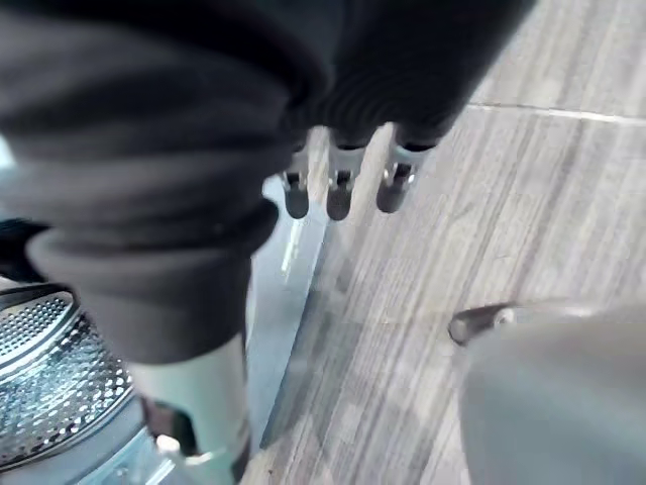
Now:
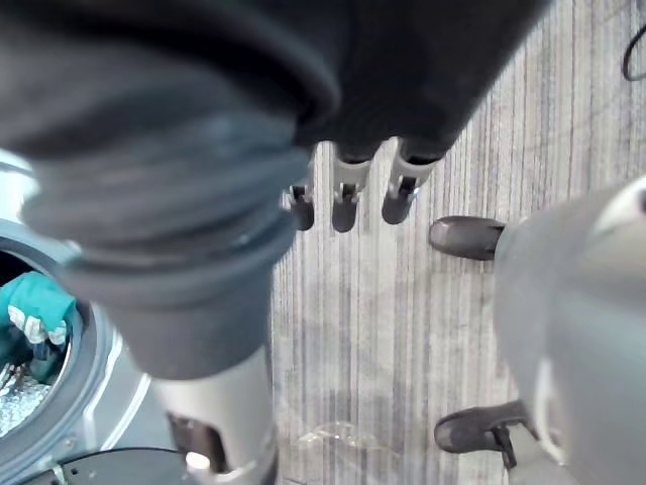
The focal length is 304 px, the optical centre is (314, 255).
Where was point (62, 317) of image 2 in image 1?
hidden
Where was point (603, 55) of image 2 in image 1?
out of view
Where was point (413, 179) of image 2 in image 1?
on the gripper
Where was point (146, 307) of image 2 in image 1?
on the gripper
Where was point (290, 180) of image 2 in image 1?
on the gripper
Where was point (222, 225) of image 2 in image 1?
on the gripper
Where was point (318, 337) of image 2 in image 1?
[395, 415]
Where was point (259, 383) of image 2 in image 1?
on the gripper
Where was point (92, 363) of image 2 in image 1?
hidden
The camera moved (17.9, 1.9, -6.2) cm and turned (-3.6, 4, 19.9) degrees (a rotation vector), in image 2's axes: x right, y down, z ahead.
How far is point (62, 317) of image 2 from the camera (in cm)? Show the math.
In image 1: hidden, so can't triangulate
Estimated depth ~ 41.9 cm
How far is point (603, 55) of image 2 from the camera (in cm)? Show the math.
In image 1: out of view, so can't triangulate
Estimated depth ~ 43.7 cm
